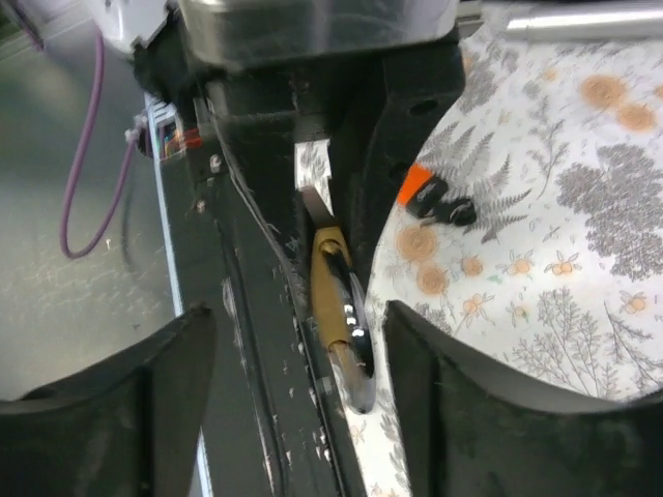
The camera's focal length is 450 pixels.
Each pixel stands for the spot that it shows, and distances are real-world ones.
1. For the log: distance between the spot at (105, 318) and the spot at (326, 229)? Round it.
42 centimeters.
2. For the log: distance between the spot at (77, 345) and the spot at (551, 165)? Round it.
54 centimeters.
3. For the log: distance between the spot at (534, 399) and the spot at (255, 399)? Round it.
40 centimeters.
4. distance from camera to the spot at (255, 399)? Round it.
43 centimeters.
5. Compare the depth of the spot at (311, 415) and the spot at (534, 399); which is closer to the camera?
The spot at (534, 399).
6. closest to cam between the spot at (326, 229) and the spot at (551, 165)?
The spot at (326, 229).
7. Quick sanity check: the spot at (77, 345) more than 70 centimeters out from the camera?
No.
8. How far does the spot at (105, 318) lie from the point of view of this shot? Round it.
49 centimeters.
